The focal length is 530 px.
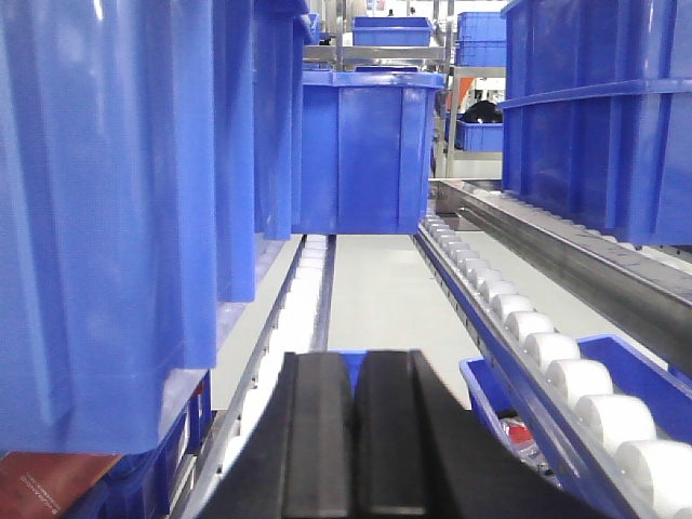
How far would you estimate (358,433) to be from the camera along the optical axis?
88 millimetres

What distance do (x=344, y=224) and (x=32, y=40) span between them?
18.15 inches

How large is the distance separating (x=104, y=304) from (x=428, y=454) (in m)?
0.131

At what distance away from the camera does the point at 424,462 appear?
0.264 feet

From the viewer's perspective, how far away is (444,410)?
0.294 feet

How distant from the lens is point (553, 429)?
309mm

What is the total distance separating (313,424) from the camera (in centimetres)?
8.7

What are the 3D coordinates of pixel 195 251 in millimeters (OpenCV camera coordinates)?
(-59, 5, 210)

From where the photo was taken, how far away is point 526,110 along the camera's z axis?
0.725 meters

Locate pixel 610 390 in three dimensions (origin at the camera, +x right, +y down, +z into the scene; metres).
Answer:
(0.161, 0.093, 0.326)

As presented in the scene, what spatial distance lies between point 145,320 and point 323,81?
433mm

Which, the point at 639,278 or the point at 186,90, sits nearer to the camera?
the point at 186,90

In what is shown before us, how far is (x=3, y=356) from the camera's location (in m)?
0.153

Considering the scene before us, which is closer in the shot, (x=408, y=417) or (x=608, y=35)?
(x=408, y=417)

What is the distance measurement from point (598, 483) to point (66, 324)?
0.249m

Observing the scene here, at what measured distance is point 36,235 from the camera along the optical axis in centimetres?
16.3

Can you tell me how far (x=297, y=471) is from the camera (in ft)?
0.250

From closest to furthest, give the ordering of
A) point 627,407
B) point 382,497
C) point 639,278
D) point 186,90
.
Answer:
point 382,497 → point 186,90 → point 627,407 → point 639,278

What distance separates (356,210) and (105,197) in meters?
0.444

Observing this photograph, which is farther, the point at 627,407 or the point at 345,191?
the point at 345,191

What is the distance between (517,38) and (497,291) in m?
0.496

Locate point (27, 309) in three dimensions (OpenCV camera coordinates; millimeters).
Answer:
(-98, 22, 165)

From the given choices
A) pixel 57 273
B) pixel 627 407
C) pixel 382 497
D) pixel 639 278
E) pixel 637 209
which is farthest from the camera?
pixel 637 209
